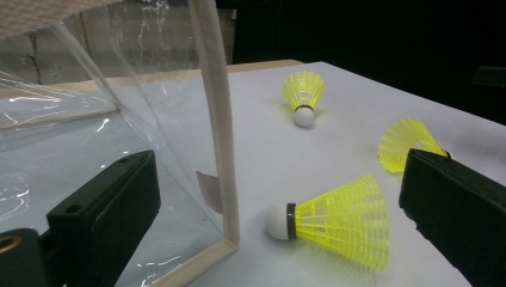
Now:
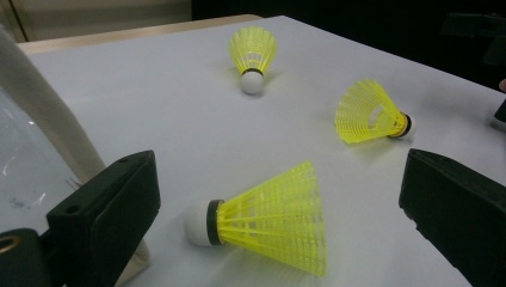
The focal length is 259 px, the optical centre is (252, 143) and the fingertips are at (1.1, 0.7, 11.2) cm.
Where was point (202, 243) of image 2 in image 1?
[280, 236]
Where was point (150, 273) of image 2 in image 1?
[239, 256]
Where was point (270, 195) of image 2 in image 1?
[340, 198]
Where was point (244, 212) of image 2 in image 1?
[317, 211]
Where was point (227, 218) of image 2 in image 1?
[303, 216]
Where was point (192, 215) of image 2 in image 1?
[273, 212]
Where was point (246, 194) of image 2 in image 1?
[317, 198]
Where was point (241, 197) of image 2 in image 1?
[313, 201]
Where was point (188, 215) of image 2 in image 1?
[268, 212]
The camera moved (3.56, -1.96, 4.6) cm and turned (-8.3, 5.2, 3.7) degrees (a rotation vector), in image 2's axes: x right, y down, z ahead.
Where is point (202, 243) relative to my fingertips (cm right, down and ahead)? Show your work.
Same point in image 1: (280, 236)
Lens distortion: small
Corrected for the turn = (280, 236) rotated by (8.3, -5.2, -3.7) degrees = (260, 194)
Shift in x = 260 − 202 = 58 px
Pixels from centre = 260 − 252 = 8 px
Depth = (focal length × move right − pixels from centre × move ahead) / shift = (259 × 3.56 − 8 × 4.6) / 58 = (922.04 − 36.8) / 58 = 885.24 / 58 = 15.3 cm
Right of the camera = (x − centre x) × depth / focal length = (202 − 252) × 15.3 / 259 = -3.0 cm
Down from the camera = (y − centre y) × depth / focal length = (243 − 143) × 15.3 / 259 = 5.9 cm
From the fingertips = (right, down, depth) − fingertips = (-3.0, 5.9, 15.3) − (1.1, 0.7, 11.2) = (-4.1, 5.2, 4.1) cm
Between the fingers? no
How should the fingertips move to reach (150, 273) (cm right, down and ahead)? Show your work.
Same point in image 1: (239, 256)
Lens distortion: small
Corrected for the turn = (239, 256) rotated by (8.3, -5.2, -3.7) degrees = (222, 216)
Shift in x = 222 − 150 = 72 px
Pixels from centre = 222 − 252 = -30 px
Depth = (focal length × move right − pixels from centre × move ahead) / shift = (259 × 3.56 − (-30) × 4.6) / 72 = (922.04 − (-138)) / 72 = 1060.04 / 72 = 14.7 cm
Right of the camera = (x − centre x) × depth / focal length = (150 − 252) × 14.7 / 259 = -5.8 cm
Down from the camera = (y − centre y) × depth / focal length = (273 − 143) × 14.7 / 259 = 7.4 cm
From the fingertips = (right, down, depth) − fingertips = (-5.8, 7.4, 14.7) − (1.1, 0.7, 11.2) = (-6.9, 6.7, 3.5) cm
Between the fingers? no
